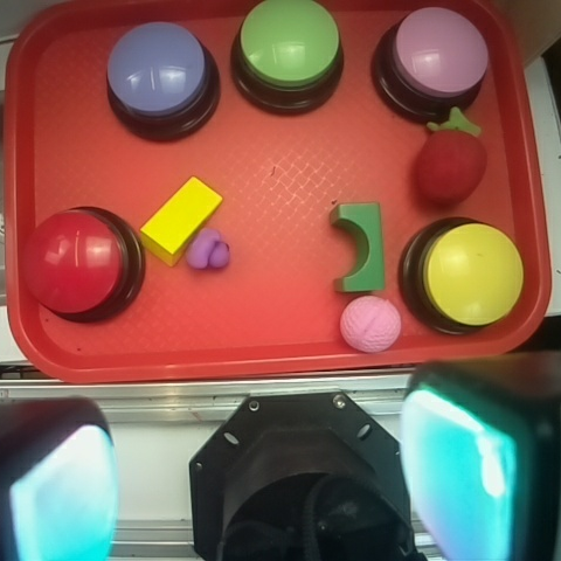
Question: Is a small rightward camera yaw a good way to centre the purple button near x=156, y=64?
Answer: No

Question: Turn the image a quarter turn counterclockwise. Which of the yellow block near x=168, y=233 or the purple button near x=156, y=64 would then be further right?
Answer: The yellow block

